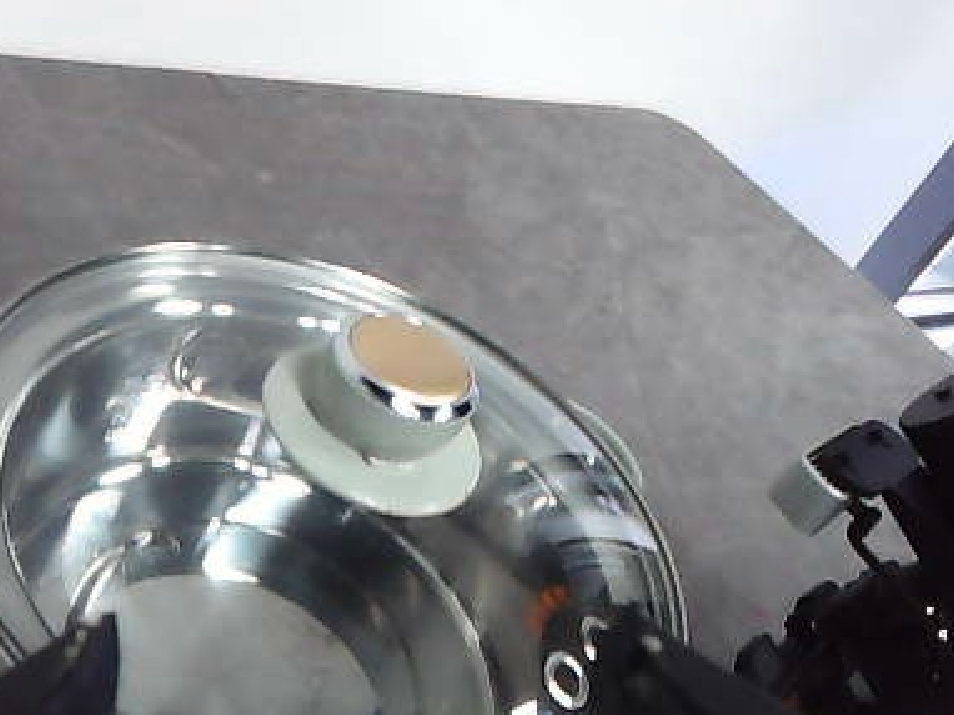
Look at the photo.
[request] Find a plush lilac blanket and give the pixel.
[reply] I don't see any plush lilac blanket in this image.
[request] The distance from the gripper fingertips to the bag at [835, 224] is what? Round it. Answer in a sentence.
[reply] No bag in view, so I can't say.
